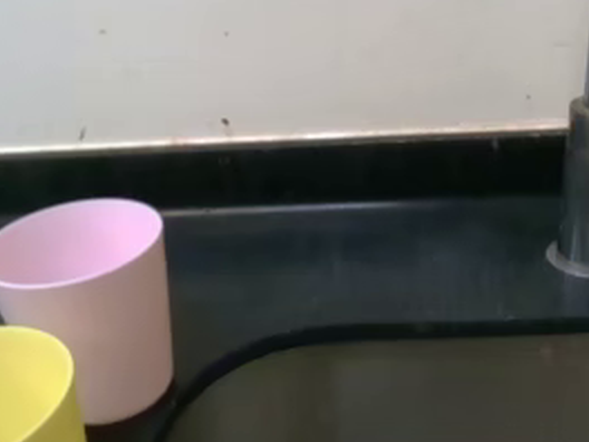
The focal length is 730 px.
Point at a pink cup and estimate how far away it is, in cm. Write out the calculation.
Pixel: (90, 253)
Edge pixels: (51, 208), (148, 402)
Span in pixels = √((148 - 51)² + (402 - 208)²) = 217 px
Real span ≈ 9.8 cm
Depth = focal length · real span / span in pixels = 730 · 9.8 / 217 = 33.0 cm
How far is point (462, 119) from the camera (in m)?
0.484
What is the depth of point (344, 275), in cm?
42.5
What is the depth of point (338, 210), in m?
0.494
